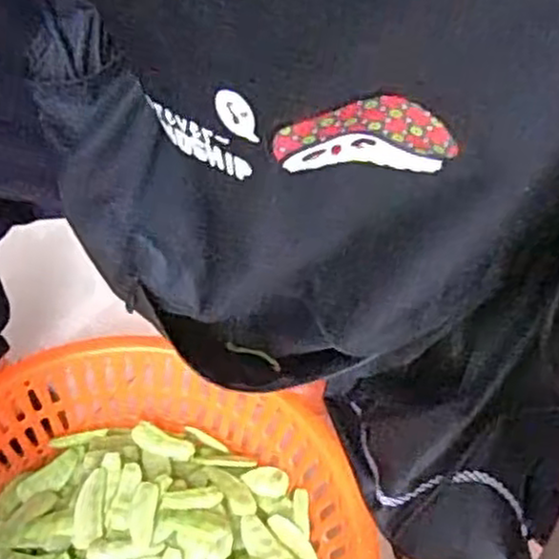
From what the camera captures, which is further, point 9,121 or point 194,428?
point 194,428

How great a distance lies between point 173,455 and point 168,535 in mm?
81

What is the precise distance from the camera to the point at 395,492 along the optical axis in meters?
0.508

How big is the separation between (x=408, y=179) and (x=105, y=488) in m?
0.424

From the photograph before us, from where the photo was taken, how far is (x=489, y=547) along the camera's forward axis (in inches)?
21.33

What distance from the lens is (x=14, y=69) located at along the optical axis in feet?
1.377

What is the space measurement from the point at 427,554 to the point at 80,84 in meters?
0.428

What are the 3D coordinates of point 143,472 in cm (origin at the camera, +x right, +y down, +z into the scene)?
(-11.9, 16.8, 61.0)

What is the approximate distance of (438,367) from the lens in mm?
497

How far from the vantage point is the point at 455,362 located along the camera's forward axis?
479 millimetres

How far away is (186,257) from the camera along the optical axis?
1.417 feet

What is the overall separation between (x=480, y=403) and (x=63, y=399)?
0.357 meters

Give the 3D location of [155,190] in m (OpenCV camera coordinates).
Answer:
(-0.074, -0.051, 0.425)

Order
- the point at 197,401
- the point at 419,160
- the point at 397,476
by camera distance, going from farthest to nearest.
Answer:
the point at 197,401 > the point at 397,476 > the point at 419,160

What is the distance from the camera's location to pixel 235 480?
617 mm

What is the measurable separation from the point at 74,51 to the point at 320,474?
0.358 m

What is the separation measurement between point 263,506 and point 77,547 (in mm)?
159

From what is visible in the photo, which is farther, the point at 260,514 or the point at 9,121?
the point at 260,514

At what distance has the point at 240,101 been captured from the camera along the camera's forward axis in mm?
247

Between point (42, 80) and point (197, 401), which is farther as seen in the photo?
point (197, 401)

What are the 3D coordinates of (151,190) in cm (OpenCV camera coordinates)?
(-7.6, -5.1, 42.7)

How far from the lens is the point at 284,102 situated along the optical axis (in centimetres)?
23.9

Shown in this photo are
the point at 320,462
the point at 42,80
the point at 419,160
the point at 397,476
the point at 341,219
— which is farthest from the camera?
the point at 320,462
